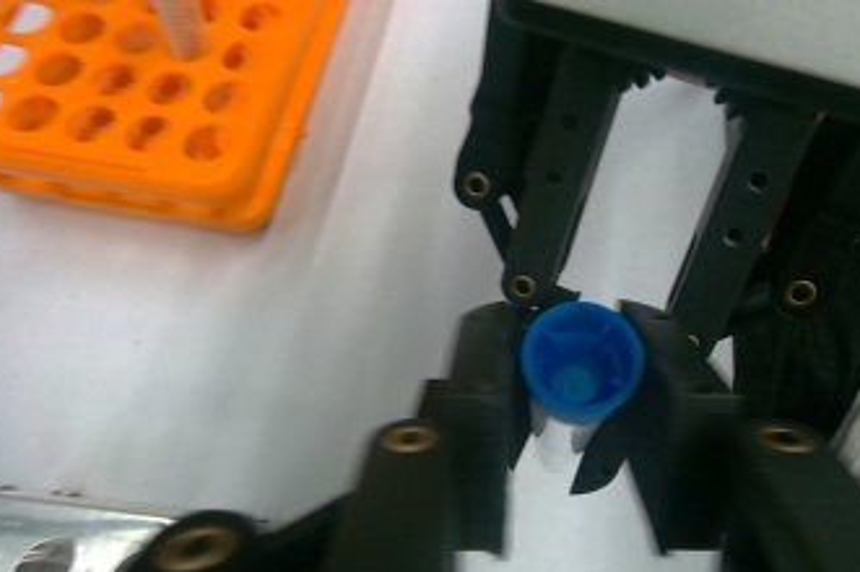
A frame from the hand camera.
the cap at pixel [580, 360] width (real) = 2 cm
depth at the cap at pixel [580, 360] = 10 cm
